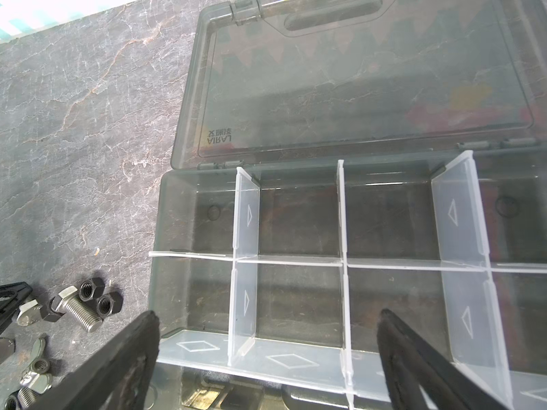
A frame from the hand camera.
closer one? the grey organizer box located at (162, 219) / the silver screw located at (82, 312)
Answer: the grey organizer box
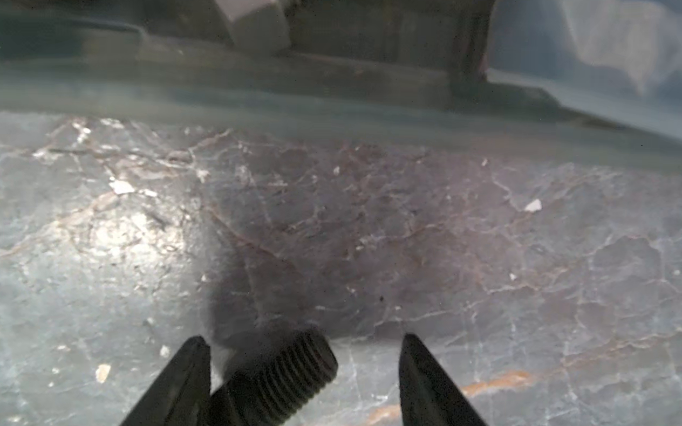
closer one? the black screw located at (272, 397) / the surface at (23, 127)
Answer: the surface at (23, 127)
